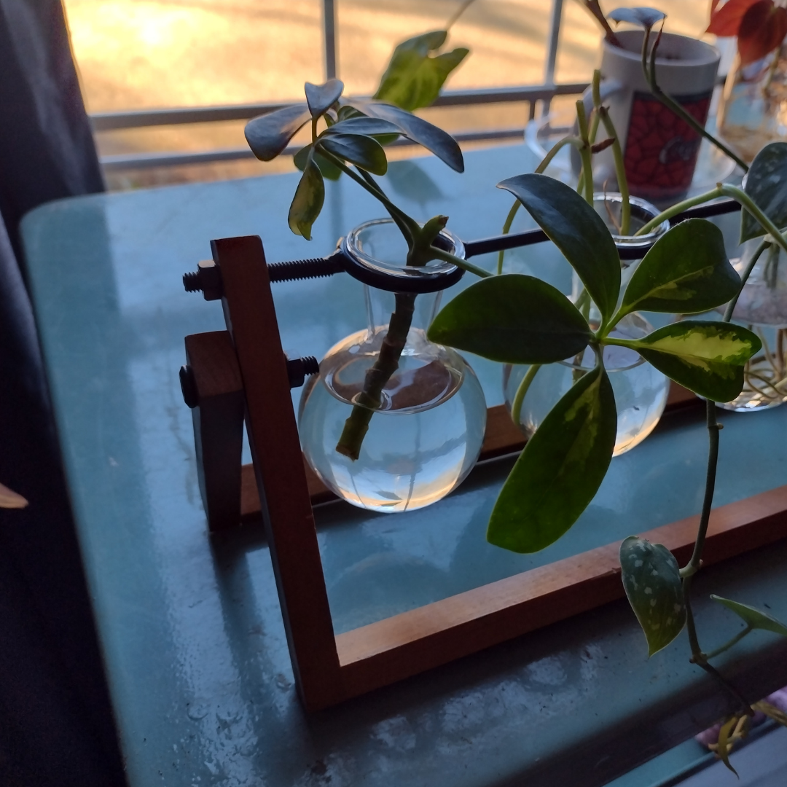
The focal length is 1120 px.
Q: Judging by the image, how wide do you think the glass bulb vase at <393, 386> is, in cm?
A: 6.2 centimetres or so.
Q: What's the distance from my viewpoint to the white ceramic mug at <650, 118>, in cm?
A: Maybe 59.5 centimetres.
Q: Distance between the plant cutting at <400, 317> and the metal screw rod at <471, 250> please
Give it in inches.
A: That's roughly 1.6 inches.
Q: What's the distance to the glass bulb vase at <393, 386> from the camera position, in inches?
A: Maybe 15.7 inches.
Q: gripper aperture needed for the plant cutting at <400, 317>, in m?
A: Roughly 0.065 metres.
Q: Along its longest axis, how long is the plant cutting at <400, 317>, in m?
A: It's about 0.149 metres long.
